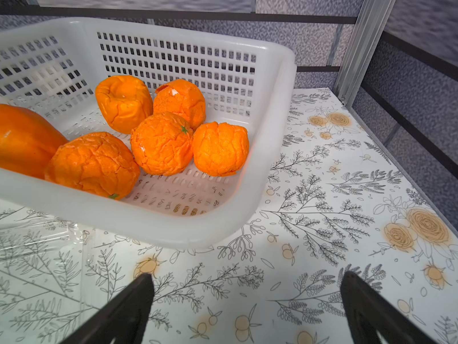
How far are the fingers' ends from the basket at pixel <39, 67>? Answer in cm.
37

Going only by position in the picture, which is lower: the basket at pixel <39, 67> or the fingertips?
the fingertips

